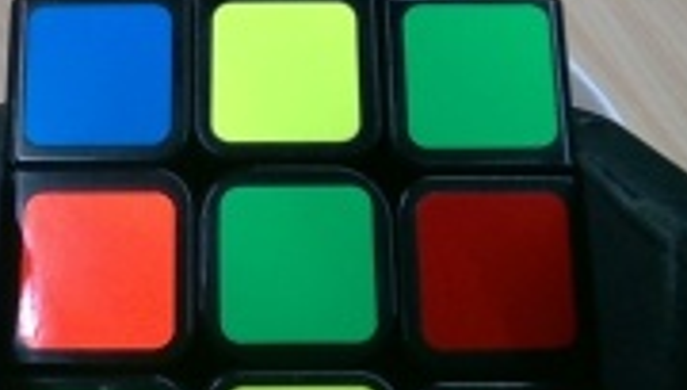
Between the point at (555, 300) and the cube at (291, 269), the distance is 1.0 inches.
Between the point at (166, 216) and the point at (612, 353), the distance is 1.7 inches.
Between the point at (280, 173) and the point at (356, 208), the distance is 0.3 inches.
Between the point at (517, 47) and the point at (288, 227), the distance is 1.2 inches.
Seen from the camera, the cube at (291, 269) lies at a depth of 3.1 inches.
